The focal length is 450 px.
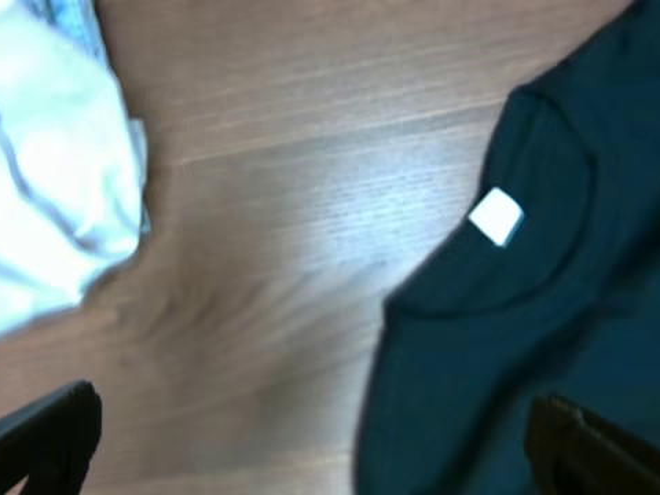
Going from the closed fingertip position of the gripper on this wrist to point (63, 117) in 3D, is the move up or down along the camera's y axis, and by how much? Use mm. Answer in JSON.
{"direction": "up", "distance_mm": 98}

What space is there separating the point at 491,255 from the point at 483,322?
0.05 meters

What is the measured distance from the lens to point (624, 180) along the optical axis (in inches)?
12.47

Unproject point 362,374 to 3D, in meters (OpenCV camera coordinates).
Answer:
(0.022, 0.088, 0.309)

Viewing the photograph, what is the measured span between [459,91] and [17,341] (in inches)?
13.92

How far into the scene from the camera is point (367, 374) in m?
0.31

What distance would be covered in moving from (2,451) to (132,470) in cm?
28.1

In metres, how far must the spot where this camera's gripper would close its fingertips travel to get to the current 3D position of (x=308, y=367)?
0.22

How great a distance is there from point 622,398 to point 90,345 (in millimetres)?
372

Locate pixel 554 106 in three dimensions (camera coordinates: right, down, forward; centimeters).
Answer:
(15.8, -9.9, 31.7)

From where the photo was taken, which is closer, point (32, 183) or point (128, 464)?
point (32, 183)

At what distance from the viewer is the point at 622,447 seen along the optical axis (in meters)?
0.07

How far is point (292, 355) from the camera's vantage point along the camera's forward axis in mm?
307

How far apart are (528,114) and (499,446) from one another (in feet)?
0.76

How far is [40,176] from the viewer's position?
213 mm

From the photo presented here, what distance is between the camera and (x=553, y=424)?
8.6 centimetres

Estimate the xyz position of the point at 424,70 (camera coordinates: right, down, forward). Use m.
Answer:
(0.066, -0.124, 0.314)

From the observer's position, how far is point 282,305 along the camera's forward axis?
307 mm

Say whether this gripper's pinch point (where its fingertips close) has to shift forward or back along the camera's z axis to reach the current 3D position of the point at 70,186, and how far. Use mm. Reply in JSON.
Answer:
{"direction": "forward", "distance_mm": 119}

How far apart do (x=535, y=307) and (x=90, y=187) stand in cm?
28.7

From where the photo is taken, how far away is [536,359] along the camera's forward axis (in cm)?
31.3

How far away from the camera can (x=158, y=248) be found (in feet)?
1.00

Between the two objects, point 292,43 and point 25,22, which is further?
point 292,43

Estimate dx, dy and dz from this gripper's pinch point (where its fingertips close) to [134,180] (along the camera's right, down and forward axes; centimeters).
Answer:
(-9.6, -6.8, 13.0)

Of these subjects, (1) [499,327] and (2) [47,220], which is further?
(1) [499,327]
